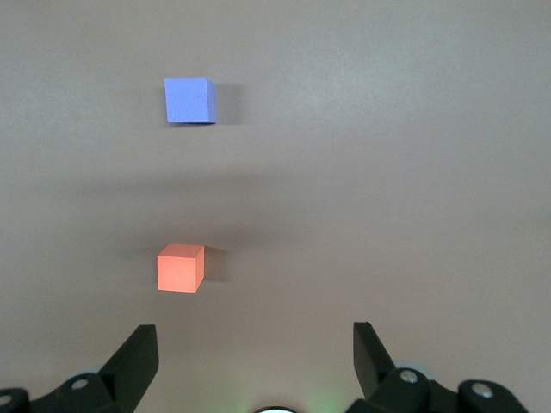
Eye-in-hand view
Q1. Which side of the purple block at 188,100 do I nudge, left or right, so it ends up closer to the middle of the image?
A1. left

Q2. If this picture were rotated 90 degrees clockwise, which of the purple block at 188,100 or the orange block at 180,267 would be further left?
A2. the orange block

Q3. Of the two upright gridlines in a rule-of-thirds overlay, which one, right or left, is closer to the orange block at 180,267?
A3. left

Q4. For the quickest grab of the orange block at 180,267, should the gripper parked at the left or right edge of the picture be used?
A4. left

